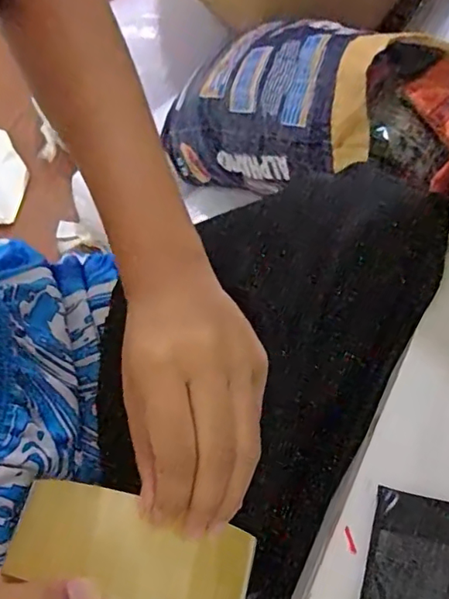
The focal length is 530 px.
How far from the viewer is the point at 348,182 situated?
0.89 metres

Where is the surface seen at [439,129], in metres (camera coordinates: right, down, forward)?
(0.318, -0.245, 0.844)

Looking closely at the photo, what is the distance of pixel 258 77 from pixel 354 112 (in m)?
0.24

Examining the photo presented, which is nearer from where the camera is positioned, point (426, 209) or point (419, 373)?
point (419, 373)

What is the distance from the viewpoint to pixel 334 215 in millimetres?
917

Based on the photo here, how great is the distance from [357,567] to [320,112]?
690mm

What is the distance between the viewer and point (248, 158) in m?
1.03

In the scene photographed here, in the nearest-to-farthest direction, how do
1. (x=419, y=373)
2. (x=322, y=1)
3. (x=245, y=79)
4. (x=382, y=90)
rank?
(x=419, y=373) → (x=382, y=90) → (x=245, y=79) → (x=322, y=1)

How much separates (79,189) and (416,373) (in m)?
1.06

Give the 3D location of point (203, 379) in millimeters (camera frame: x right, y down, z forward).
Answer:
(-9, 33, 216)

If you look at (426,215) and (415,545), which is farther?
(426,215)

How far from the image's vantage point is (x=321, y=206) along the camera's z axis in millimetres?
920

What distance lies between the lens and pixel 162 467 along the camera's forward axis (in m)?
0.21

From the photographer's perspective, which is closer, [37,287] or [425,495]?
[425,495]

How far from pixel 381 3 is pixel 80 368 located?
1089mm

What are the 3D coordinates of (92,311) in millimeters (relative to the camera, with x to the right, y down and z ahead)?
(-104, 11, 421)

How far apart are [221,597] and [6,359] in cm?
23.3

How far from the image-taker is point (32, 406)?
0.37 meters

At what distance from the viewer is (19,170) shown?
149.8 cm

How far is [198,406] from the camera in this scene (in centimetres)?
21.3

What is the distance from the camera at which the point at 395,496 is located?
353 millimetres

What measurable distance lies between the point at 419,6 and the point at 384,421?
1.07 m

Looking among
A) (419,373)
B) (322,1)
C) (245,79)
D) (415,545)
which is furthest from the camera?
(322,1)
